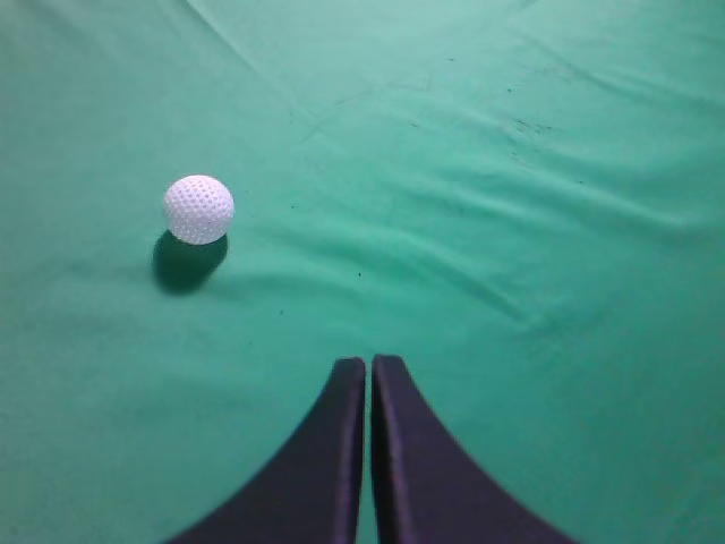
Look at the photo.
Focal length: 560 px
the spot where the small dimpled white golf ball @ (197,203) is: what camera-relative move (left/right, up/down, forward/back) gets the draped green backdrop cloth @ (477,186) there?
left: 17.1 centimetres; down: 1.9 centimetres; back: 8.4 centimetres
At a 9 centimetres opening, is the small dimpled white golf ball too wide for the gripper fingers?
no
